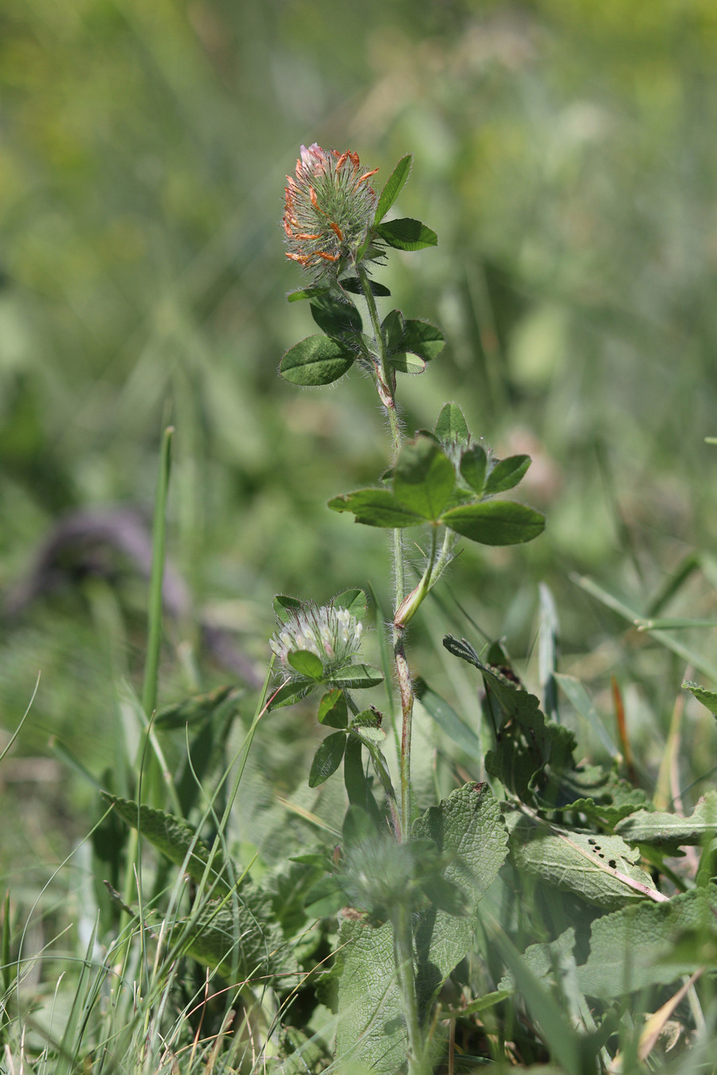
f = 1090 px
Q1. In the real world, how long is the reddish flower head at (327, 209)?
A1. 2.1 cm.

Q2. Quick check: width of the white fluffy flower head at (319, 636)?
A2. 1.5 cm.

Q3. Planning a pinch grasp on the reddish flower head at (327, 209): how wide is it?
A3. 1.5 cm.

